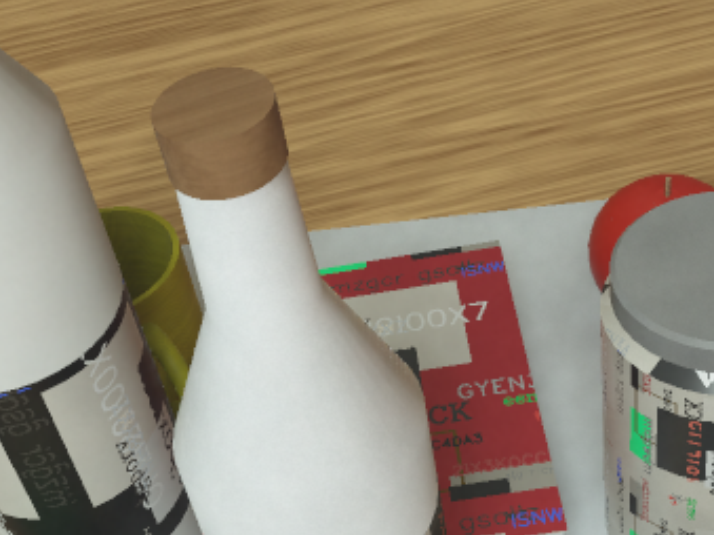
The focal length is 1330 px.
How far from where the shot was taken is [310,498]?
14.26 inches

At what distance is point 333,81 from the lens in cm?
85.3

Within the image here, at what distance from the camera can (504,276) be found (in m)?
0.65

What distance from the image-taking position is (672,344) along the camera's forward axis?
445 mm

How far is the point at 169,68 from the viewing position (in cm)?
89.3

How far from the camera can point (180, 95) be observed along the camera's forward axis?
0.32 meters

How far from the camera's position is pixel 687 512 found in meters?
0.49

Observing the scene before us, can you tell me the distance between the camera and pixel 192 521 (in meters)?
0.57

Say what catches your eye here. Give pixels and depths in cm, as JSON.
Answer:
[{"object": "bottle", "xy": [312, 477], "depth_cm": 36.0}]
